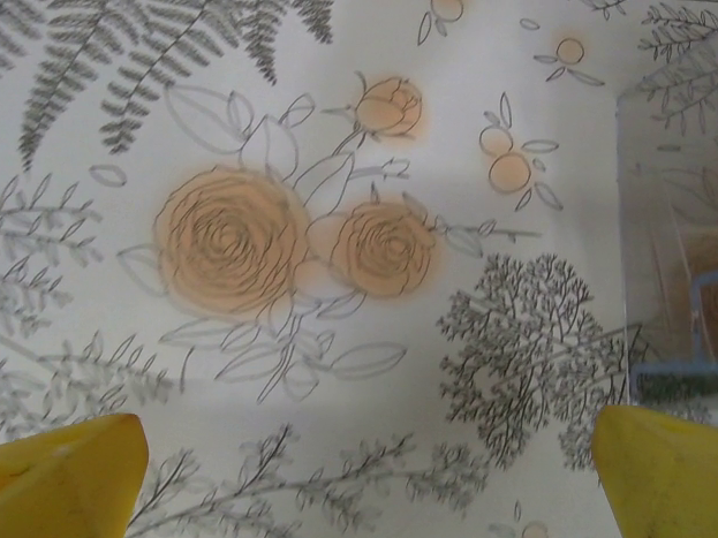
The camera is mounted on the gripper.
**How far back from the lens is point (281, 207)?
1) 6.9 centimeters
2) 12.2 centimeters
3) 4.0 centimeters**
2) 12.2 centimeters

**Estimate the camera's range to point (455, 372).
1) 12.5 centimeters
2) 22.9 centimeters**
1) 12.5 centimeters

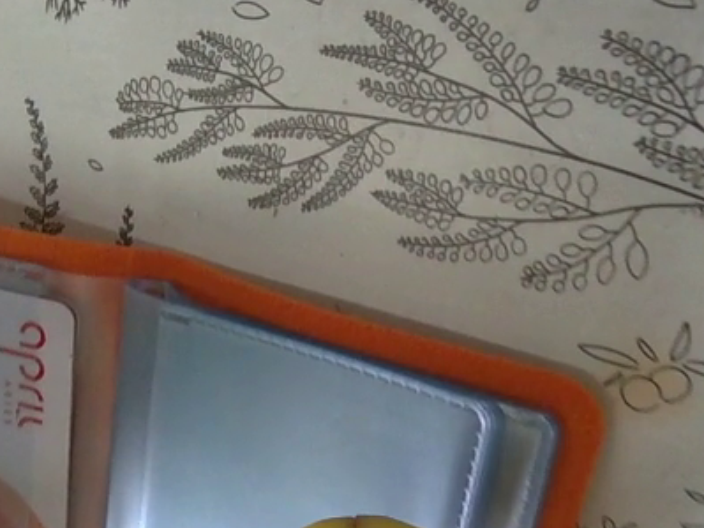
**How far back from the lens is point (221, 437)?
1) 41.7 centimeters
2) 21.3 centimeters
3) 10.9 centimeters
4) 5.6 centimeters**
3) 10.9 centimeters

**Estimate the camera's range to point (651, 520).
1) 3.3 centimeters
2) 5.6 centimeters
3) 15.8 centimeters
4) 9.4 centimeters**
4) 9.4 centimeters

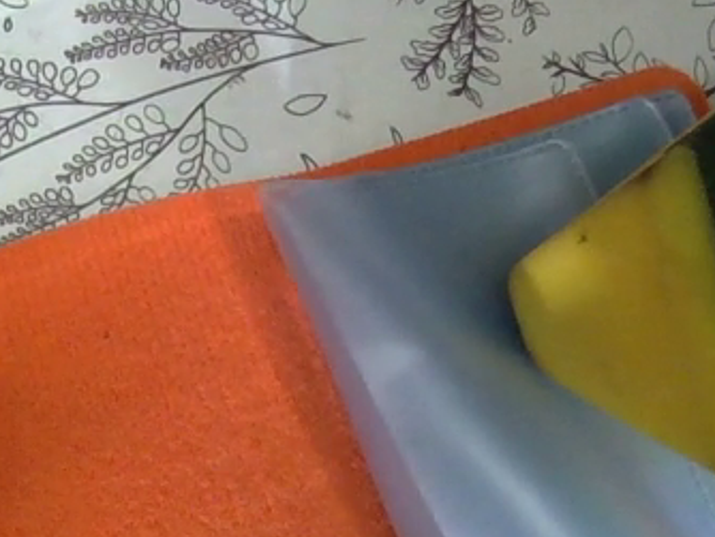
**How far back from the lens is point (388, 508)?
1) 4.9 centimeters
2) 10.4 centimeters
3) 22.3 centimeters
4) 47.8 centimeters**
2) 10.4 centimeters

**Estimate the camera's range to point (634, 63).
1) 14.6 centimeters
2) 10.1 centimeters
3) 21.2 centimeters
4) 7.0 centimeters**
1) 14.6 centimeters

